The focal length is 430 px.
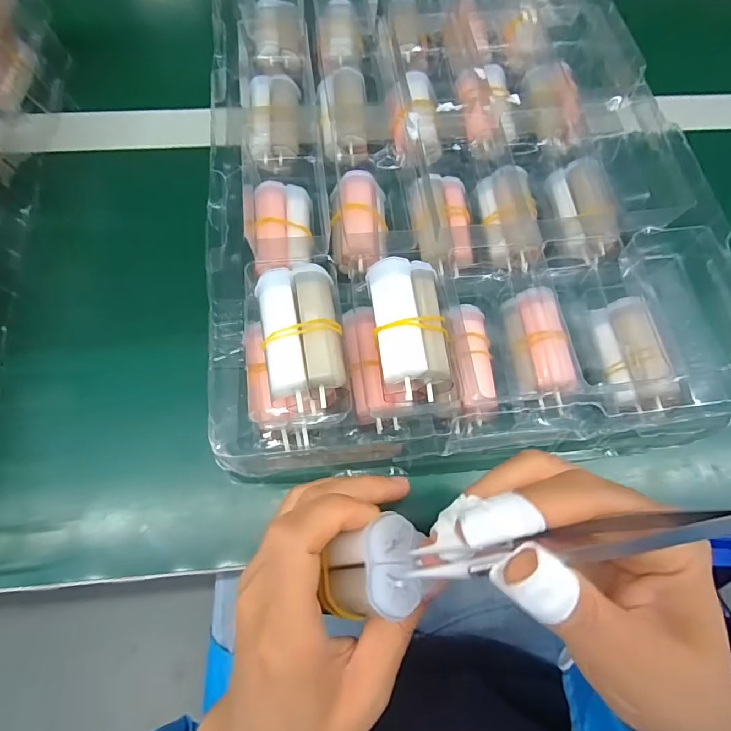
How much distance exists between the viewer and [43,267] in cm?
29.2

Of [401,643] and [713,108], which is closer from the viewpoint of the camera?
[401,643]

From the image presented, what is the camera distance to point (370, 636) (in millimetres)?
182

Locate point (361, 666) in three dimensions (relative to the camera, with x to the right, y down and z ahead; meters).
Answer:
(-0.001, 0.122, 0.176)

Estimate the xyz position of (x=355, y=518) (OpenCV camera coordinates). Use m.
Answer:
(-0.004, 0.059, 0.167)

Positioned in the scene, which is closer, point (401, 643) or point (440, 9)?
point (401, 643)

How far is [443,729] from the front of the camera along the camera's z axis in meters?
0.221

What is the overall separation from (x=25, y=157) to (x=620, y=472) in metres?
0.445

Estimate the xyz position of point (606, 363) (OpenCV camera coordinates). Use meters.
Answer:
(0.144, -0.002, 0.256)

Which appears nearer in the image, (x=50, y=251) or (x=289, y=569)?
(x=289, y=569)

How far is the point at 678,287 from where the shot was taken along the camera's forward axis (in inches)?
10.09

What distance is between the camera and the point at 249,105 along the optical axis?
0.295 m

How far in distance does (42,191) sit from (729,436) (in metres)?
1.419

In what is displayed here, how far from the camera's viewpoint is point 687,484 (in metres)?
0.249

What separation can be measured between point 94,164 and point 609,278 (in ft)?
1.248

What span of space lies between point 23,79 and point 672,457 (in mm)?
519

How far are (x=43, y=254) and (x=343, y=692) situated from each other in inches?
12.50

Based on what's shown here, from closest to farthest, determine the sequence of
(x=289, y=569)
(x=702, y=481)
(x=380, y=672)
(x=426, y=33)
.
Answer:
(x=289, y=569)
(x=380, y=672)
(x=702, y=481)
(x=426, y=33)

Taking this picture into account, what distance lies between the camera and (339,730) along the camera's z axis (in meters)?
0.169

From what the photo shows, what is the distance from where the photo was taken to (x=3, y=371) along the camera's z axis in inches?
10.16

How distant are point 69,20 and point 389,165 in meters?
1.115

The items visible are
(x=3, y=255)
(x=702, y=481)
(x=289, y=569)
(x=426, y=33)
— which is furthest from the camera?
(x=426, y=33)

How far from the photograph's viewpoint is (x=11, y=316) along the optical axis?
0.887 feet
